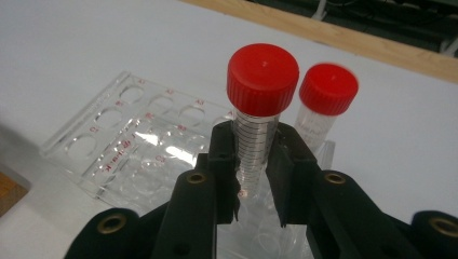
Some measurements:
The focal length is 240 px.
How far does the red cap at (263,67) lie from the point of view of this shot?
approximately 63 mm
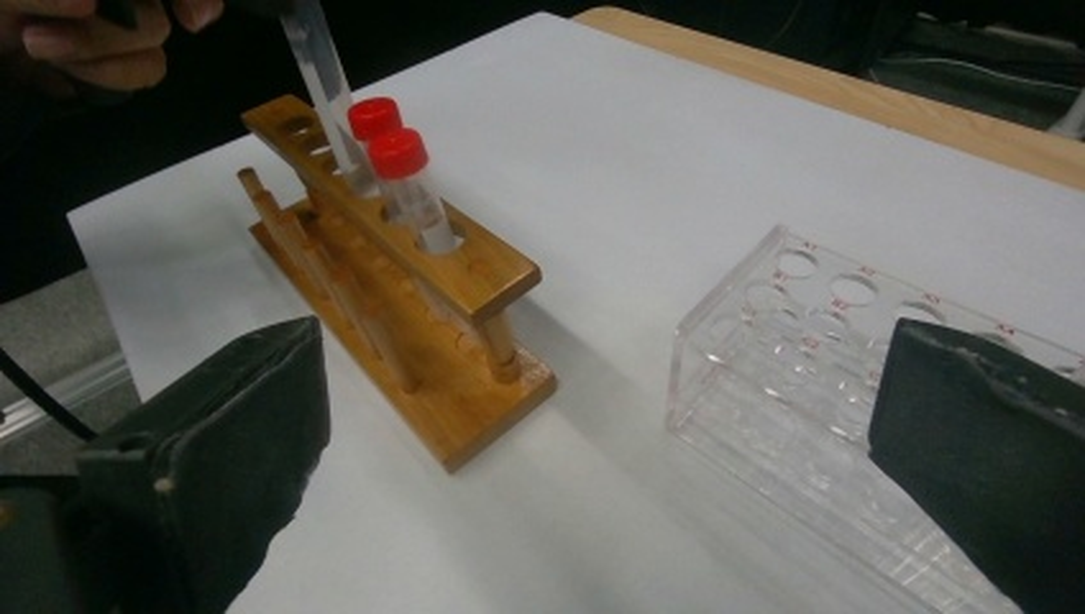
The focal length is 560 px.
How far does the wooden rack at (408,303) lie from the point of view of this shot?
approximately 313 mm
